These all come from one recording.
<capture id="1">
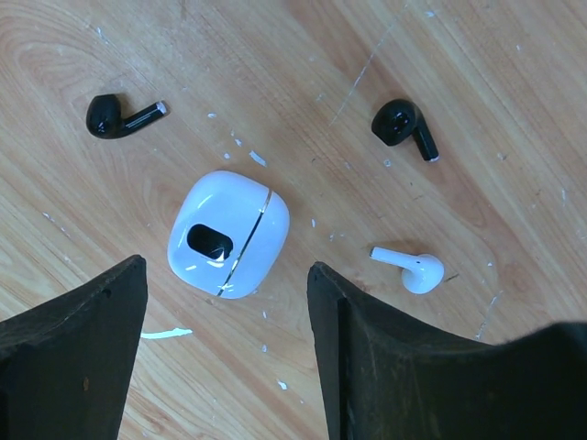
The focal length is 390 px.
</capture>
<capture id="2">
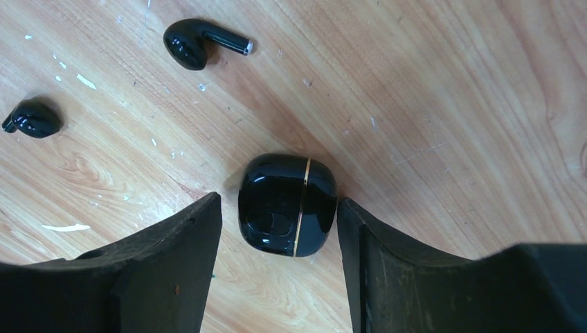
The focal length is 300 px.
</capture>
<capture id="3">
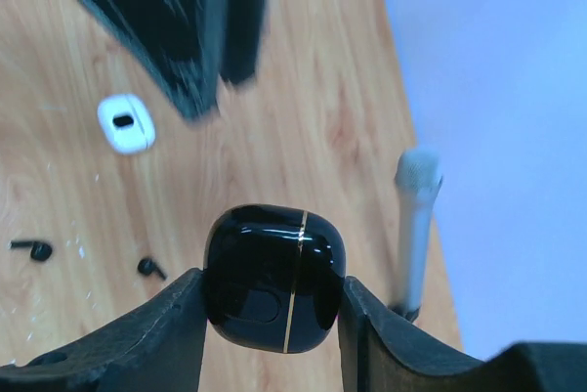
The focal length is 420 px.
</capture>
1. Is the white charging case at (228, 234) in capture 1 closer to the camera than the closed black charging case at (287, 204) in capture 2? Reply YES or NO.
NO.
